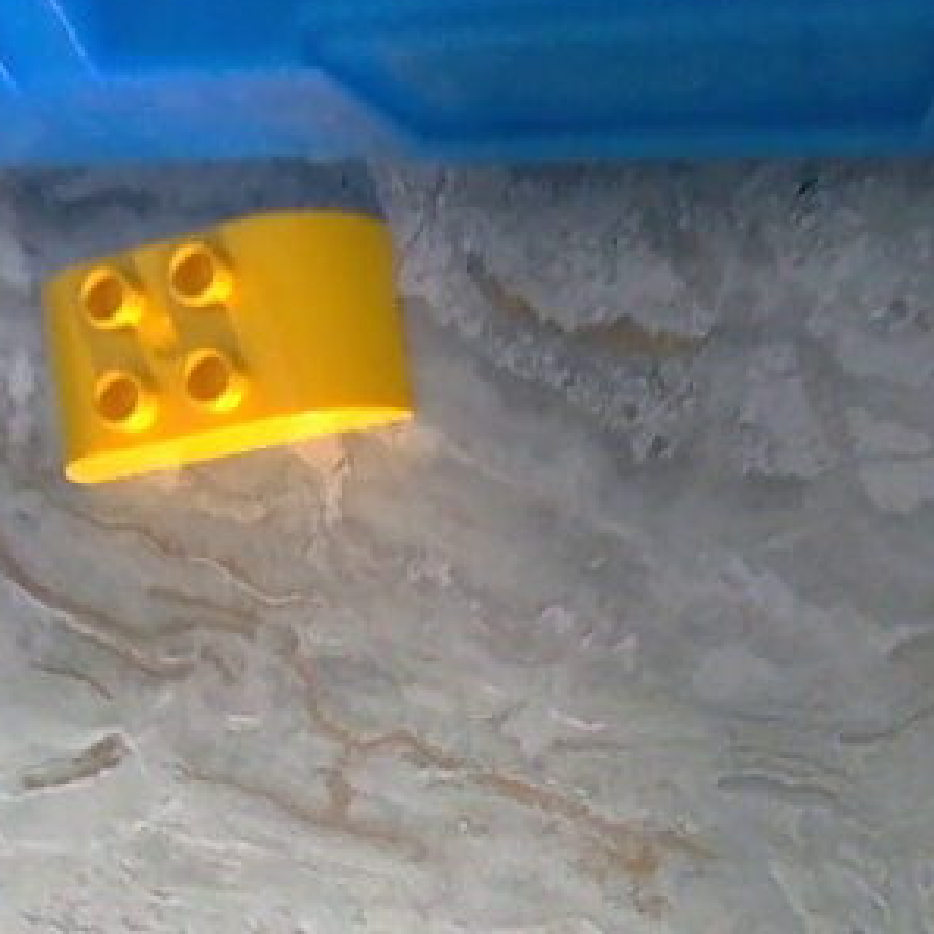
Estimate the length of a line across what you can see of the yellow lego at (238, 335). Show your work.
Real span ~ 5.8 cm
Opposite edges: (53, 374), (397, 303)
Apparent span = sqrt((397 - 53)**2 + (374 - 303)**2) = 351 px
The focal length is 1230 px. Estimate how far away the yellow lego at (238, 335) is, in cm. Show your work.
Depth = focal length * real span / apparent span = 1230 * 5.8 / 351 = 20.3 cm
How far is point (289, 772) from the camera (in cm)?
20.9
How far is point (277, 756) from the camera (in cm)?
21.0
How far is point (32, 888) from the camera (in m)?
0.228
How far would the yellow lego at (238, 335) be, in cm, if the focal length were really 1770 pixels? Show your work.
Depth = focal length * real span / apparent span = 1770 * 5.8 / 351 = 29.2 cm
